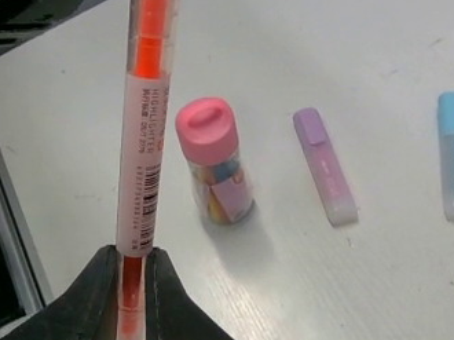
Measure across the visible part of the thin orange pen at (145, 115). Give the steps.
Actual size ≈ 1.0 cm
Opposite edges: (124, 113), (165, 117)
Apparent size = sqrt((165 - 124)^2 + (117 - 113)^2) = 41 px
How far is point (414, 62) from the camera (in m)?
0.507
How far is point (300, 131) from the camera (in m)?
0.488
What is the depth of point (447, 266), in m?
0.401
